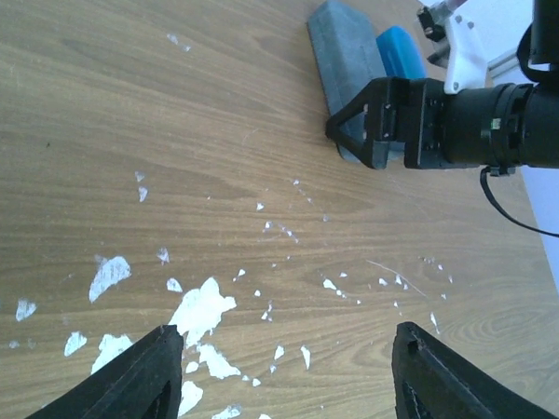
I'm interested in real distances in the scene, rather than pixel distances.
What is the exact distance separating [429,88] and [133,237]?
0.727 feet

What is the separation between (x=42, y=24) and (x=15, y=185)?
0.331 ft

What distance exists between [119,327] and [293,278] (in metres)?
0.122

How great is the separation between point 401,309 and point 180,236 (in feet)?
0.710

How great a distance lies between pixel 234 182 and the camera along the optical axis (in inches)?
10.35

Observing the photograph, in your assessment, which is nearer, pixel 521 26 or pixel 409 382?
pixel 409 382

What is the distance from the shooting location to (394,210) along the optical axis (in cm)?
37.2

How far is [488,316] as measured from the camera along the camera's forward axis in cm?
42.7

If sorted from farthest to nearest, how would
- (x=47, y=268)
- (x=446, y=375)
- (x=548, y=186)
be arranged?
(x=548, y=186), (x=47, y=268), (x=446, y=375)

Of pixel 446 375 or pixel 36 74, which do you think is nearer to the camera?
pixel 446 375

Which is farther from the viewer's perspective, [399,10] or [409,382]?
[399,10]

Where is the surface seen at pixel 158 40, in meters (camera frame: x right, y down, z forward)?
(-0.085, -0.120, 0.260)

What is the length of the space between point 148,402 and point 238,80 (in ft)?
0.854

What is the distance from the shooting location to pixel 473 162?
10.43 inches

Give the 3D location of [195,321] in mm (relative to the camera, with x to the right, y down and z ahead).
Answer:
(-50, 67, 216)

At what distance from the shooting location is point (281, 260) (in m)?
0.268

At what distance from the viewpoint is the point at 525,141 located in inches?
9.01

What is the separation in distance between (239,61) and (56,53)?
13.5cm

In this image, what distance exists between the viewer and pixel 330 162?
0.333 metres

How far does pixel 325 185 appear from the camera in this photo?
0.320 m

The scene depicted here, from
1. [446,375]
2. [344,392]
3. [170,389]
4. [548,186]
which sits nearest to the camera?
[446,375]

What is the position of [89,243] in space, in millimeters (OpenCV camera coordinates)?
(-101, 18, 195)

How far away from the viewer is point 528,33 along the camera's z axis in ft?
0.727
